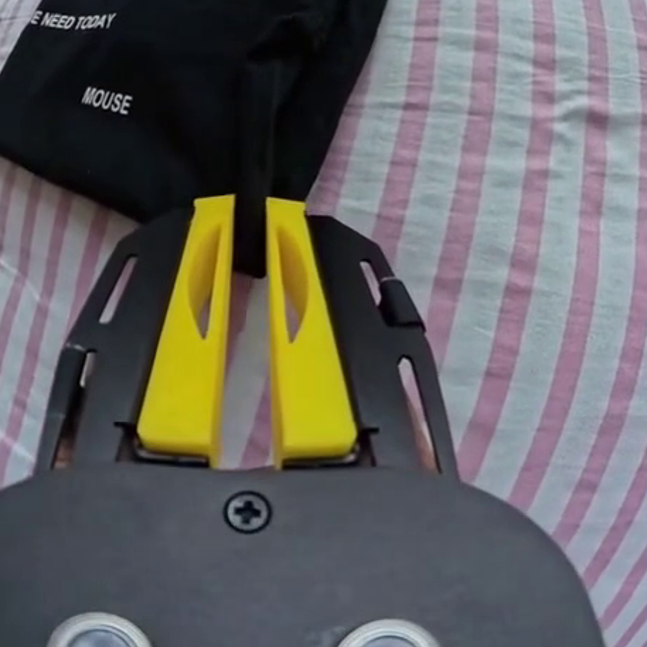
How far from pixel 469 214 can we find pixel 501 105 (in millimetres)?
75

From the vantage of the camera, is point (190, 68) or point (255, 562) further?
point (190, 68)

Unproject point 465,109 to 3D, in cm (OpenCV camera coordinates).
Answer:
(9.5, -12.7, 21.9)

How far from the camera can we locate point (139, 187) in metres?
0.240

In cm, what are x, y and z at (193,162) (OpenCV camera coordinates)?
(-8.5, -10.4, 23.3)

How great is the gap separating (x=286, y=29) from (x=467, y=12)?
13.1 centimetres

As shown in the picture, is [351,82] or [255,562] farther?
[351,82]

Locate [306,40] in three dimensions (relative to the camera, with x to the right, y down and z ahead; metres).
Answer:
(-0.005, -0.181, 0.213)

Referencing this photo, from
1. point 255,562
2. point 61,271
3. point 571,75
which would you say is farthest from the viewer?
point 61,271

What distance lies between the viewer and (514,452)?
9.11 inches

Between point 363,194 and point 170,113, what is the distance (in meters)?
0.145

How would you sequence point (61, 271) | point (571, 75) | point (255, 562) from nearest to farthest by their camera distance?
point (255, 562) < point (571, 75) < point (61, 271)

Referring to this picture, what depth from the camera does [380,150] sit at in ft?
0.756

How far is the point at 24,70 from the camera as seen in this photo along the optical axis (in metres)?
0.240

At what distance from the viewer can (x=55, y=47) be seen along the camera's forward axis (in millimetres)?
235

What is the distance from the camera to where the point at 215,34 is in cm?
21.9

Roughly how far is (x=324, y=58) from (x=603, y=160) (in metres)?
0.197

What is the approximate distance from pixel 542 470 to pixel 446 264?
0.473ft

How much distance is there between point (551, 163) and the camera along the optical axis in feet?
0.708

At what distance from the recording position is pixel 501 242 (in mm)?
224

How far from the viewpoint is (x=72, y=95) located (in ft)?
0.777

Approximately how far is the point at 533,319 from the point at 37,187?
0.390 m
